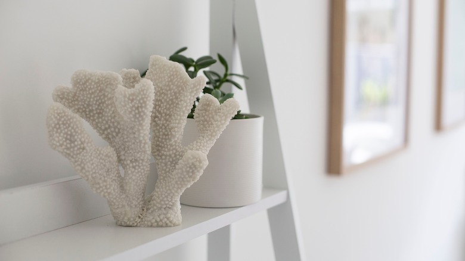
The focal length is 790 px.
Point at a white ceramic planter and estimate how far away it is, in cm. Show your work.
Position in the image: (229, 166)
Endpoints: (209, 207), (253, 115)
Size in the image = √((253 − 209)² + (207 − 115)²) = 102 px
Actual size ≈ 13.9 cm
Distance = focal length × actual size / size in the image = 790 × 13.9 / 102 = 107.7 cm
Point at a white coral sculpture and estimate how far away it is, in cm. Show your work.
Position in the image: (132, 139)
Endpoints: (52, 105), (207, 162)
Size in the image = √((207 − 52)² + (162 − 105)²) = 165 px
Actual size ≈ 20.2 cm
Distance = focal length × actual size / size in the image = 790 × 20.2 / 165 = 96.7 cm
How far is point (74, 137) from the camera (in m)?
0.913
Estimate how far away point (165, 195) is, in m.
0.967
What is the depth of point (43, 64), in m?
1.016
